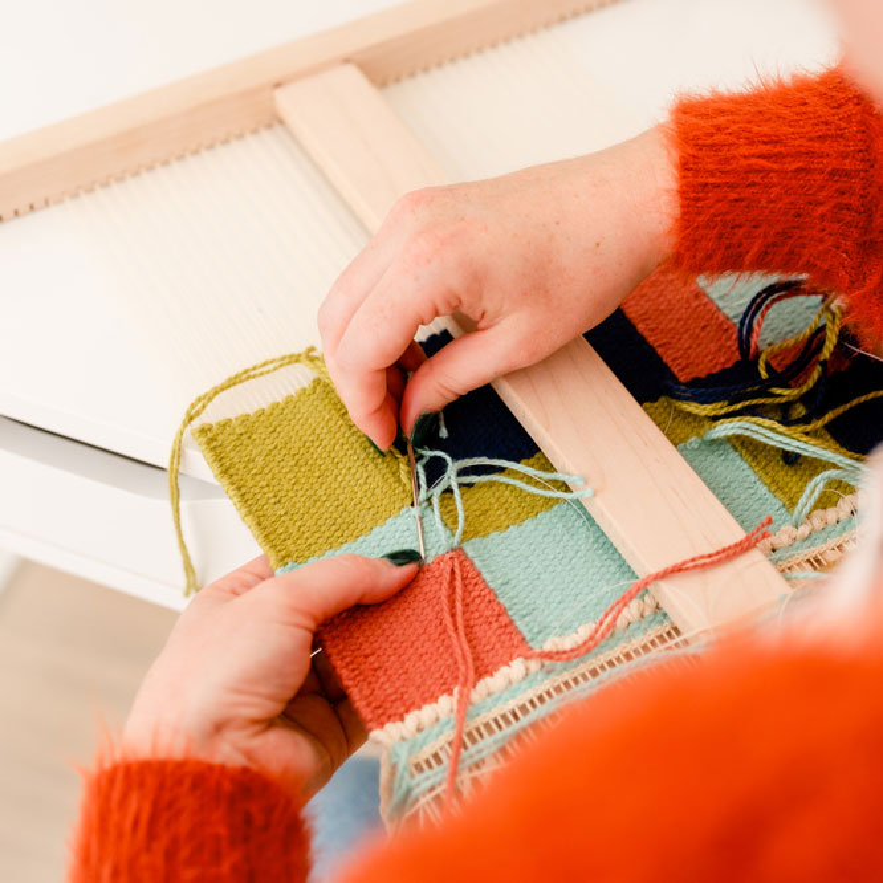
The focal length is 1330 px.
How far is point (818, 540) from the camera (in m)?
0.519
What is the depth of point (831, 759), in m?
0.316
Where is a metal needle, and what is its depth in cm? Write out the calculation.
Location: (415, 497)
Edge pixels: (407, 438), (424, 562)
Size in pixels = √((424 - 407)² + (562 - 438)²) = 125 px
True size ≈ 4.9 cm
Depth = focal length · true size / size in pixels = 1330 · 4.9 / 125 = 52.1 cm
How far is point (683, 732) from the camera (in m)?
0.324
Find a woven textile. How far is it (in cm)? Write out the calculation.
Location: (517, 529)
Edge pixels: (321, 635), (878, 370)
Size in pixels = √((878 - 321)² + (635 - 370)²) = 617 px
True size ≈ 24.0 cm
Depth = focal length · true size / size in pixels = 1330 · 24.0 / 617 = 51.7 cm
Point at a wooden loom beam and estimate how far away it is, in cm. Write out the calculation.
Location: (557, 383)
Edge pixels: (306, 77), (744, 614)
Size in pixels = √((744 - 306)² + (614 - 77)²) = 693 px
True size ≈ 27.1 cm
Depth = focal length · true size / size in pixels = 1330 · 27.1 / 693 = 52.0 cm
